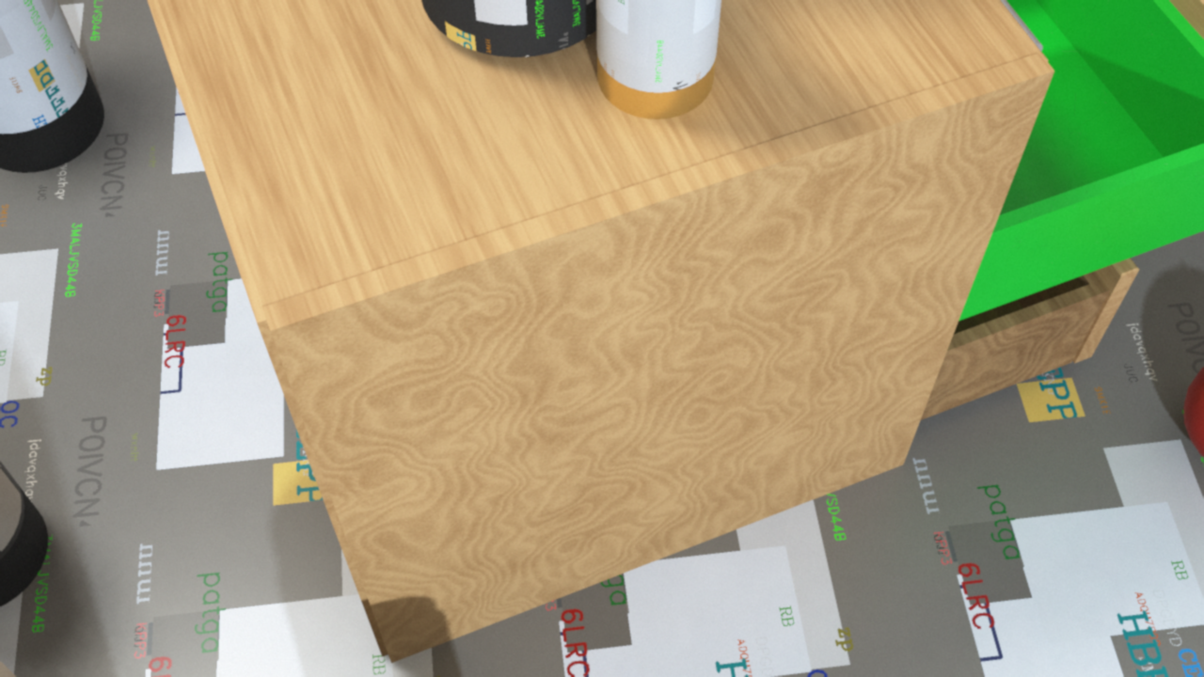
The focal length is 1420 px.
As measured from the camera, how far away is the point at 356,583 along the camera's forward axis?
68.6cm

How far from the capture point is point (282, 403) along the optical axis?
2.809ft

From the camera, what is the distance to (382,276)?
0.50 metres

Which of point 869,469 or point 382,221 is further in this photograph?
point 869,469

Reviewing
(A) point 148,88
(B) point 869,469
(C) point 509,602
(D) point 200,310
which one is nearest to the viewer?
(C) point 509,602

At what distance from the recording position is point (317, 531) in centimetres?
81.1

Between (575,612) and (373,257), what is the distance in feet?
1.11

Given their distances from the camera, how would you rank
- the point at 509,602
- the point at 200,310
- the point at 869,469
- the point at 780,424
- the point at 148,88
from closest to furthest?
the point at 780,424
the point at 509,602
the point at 869,469
the point at 200,310
the point at 148,88

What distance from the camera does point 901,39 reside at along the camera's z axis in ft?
1.85

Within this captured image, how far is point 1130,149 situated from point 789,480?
272 mm

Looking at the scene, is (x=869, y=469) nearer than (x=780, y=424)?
No

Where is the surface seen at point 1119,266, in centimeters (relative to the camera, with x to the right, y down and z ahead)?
(28.6, -4.0, 78.2)

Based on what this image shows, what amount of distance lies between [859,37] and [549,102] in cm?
12.8

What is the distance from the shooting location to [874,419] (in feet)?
2.50

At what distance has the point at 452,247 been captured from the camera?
1.667 feet

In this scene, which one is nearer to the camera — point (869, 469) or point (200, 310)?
point (869, 469)

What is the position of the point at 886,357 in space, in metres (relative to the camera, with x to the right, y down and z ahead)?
(0.142, 0.010, 0.705)

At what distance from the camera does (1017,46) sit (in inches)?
22.12

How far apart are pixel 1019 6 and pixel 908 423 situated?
278mm

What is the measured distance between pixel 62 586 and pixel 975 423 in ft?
1.76

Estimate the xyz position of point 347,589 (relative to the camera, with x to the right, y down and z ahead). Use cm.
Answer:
(-14.2, 14.0, 79.2)

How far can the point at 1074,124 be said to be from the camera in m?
0.82

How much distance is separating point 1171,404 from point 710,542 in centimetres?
29.6
